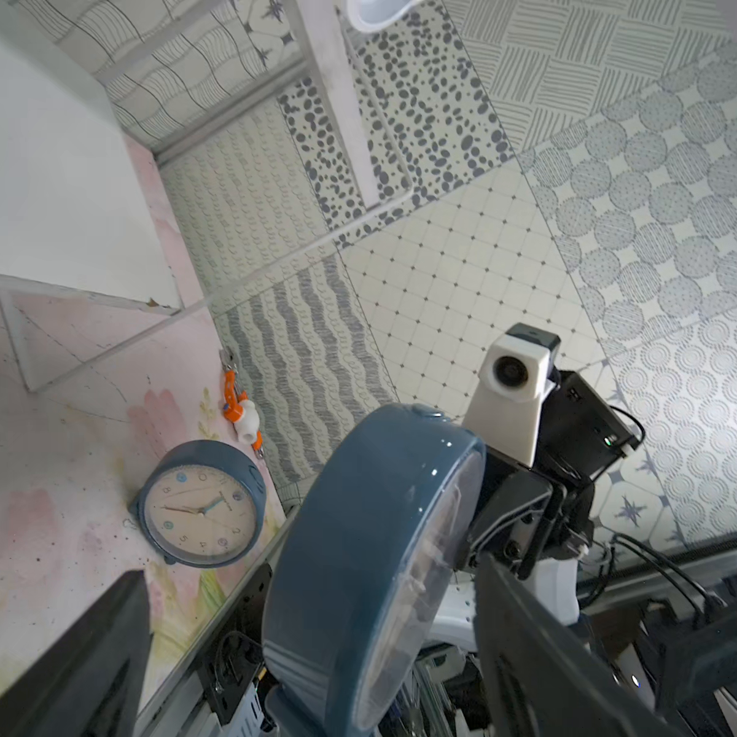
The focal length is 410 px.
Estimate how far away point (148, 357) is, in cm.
54.7
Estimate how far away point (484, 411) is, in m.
0.28
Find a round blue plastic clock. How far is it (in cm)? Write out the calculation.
Pixel: (201, 497)
Endpoints: (155, 547), (253, 463)
Apparent size = sqrt((253 - 155)^2 + (547 - 463)^2) = 129 px
Physical size ≈ 13.3 cm
Distance = focal length * physical size / apparent size = 410 * 13.3 / 129 = 42.3 cm
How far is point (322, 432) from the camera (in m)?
0.81
